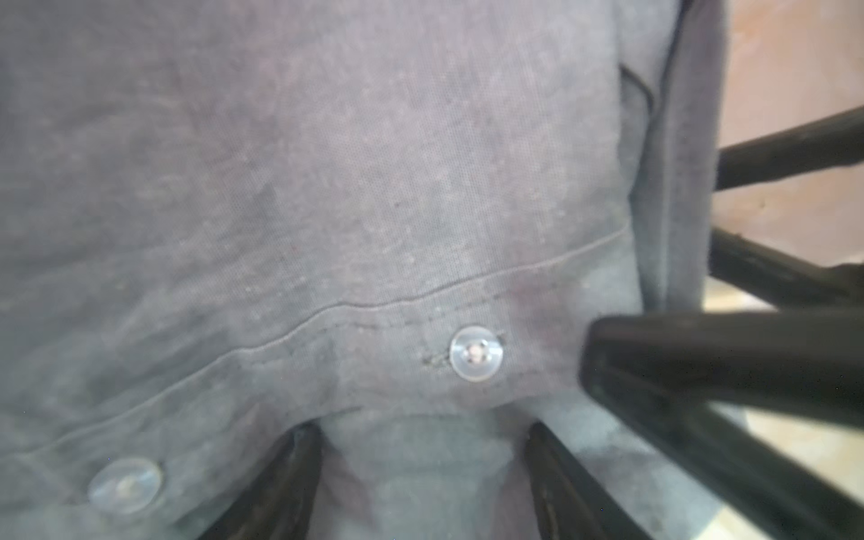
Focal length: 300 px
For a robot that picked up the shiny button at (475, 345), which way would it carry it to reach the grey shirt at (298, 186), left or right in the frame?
left

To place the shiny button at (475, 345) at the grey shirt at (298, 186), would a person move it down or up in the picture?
up

